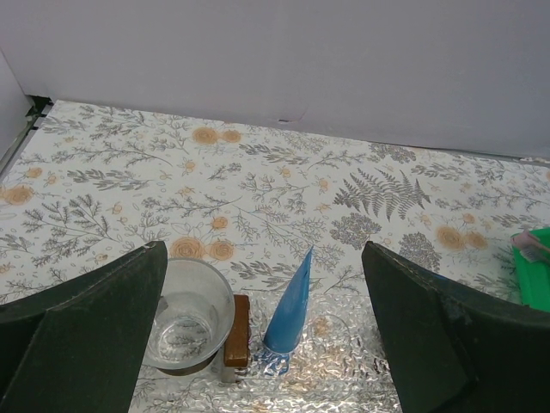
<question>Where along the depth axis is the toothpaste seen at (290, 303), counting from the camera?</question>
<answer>9.5 inches.</answer>
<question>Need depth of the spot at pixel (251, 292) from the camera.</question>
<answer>15.0 inches.</answer>
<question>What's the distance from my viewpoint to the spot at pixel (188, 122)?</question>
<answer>21.0 inches.</answer>
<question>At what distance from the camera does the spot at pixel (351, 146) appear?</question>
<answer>21.8 inches.</answer>
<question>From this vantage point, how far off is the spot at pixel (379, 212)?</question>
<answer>18.9 inches.</answer>
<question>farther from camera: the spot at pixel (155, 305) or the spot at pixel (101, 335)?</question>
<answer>The spot at pixel (155, 305).</answer>
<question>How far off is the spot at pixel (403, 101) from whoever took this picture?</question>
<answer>21.2 inches.</answer>
